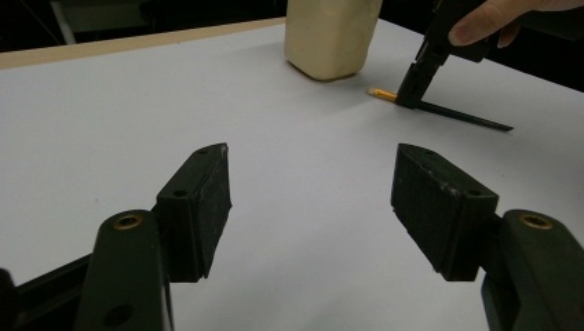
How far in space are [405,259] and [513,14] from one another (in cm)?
18.5

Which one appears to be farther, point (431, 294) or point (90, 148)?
point (90, 148)

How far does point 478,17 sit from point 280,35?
0.970 ft

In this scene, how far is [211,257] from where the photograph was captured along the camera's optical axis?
84 millimetres

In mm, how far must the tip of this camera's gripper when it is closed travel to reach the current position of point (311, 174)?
116

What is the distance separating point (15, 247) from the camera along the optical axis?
0.159 m

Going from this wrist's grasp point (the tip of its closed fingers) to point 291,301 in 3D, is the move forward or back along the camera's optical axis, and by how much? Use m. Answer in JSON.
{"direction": "forward", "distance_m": 0.042}

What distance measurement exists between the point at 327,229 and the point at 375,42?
1.261ft

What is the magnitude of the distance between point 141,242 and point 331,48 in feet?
0.964

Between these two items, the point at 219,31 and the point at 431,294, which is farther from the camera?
the point at 219,31

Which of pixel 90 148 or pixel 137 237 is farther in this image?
pixel 90 148

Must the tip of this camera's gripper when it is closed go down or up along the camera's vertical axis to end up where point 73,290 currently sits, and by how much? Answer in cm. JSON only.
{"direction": "down", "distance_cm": 2.0}

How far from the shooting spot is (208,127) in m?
0.259

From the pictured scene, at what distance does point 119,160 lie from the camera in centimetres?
21.7

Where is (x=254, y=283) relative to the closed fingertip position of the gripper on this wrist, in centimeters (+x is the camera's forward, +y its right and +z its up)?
(4.7, -3.0, -5.7)

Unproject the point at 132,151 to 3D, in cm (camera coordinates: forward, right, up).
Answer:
(22.7, -12.0, 1.1)

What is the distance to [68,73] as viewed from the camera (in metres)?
0.303

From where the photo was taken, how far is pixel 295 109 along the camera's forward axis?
0.970 ft

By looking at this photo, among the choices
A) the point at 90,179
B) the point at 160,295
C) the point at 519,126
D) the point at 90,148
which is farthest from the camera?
the point at 519,126

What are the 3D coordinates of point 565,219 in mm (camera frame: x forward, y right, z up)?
(220, 204, -41)

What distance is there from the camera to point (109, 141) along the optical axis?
0.232 m

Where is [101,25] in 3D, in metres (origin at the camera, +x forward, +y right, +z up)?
(1.352, -0.867, 0.638)

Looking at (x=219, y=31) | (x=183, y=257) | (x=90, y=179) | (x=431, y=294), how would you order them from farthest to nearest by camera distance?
(x=219, y=31) > (x=90, y=179) > (x=431, y=294) > (x=183, y=257)

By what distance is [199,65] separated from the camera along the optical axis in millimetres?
346

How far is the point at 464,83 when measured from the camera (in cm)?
38.9

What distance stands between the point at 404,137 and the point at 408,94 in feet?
0.182

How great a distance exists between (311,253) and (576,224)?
202 mm
